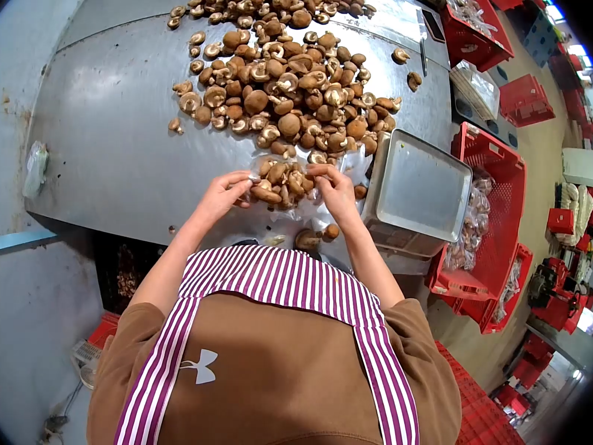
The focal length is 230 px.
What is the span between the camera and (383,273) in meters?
0.409

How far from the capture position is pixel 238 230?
0.604m

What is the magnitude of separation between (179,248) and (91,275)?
139.6 cm

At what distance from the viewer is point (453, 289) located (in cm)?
67.0

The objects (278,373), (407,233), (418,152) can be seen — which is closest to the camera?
(278,373)

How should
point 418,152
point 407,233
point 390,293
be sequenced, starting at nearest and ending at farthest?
point 390,293 → point 418,152 → point 407,233

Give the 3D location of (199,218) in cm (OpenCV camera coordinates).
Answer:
(-17.3, -0.7, 38.0)

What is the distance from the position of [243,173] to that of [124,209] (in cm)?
47.2

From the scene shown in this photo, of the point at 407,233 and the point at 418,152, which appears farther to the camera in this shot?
the point at 407,233

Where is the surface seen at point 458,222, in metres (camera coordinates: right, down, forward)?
(0.502, 0.001, 0.572)

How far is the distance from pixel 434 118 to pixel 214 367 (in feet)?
2.832

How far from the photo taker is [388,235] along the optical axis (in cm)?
61.0

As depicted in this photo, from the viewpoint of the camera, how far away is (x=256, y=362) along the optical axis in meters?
0.178

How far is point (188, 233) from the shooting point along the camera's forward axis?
1.218 feet

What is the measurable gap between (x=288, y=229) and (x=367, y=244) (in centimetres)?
27.2

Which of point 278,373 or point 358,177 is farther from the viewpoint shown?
point 358,177

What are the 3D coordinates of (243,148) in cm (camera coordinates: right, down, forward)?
(-13.9, -19.6, 57.3)

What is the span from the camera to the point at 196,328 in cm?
20.2

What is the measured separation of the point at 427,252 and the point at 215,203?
64.6cm

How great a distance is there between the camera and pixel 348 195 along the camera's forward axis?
42.7cm

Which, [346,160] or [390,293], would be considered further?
[346,160]

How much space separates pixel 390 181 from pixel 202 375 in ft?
1.766

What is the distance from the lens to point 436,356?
19.0cm
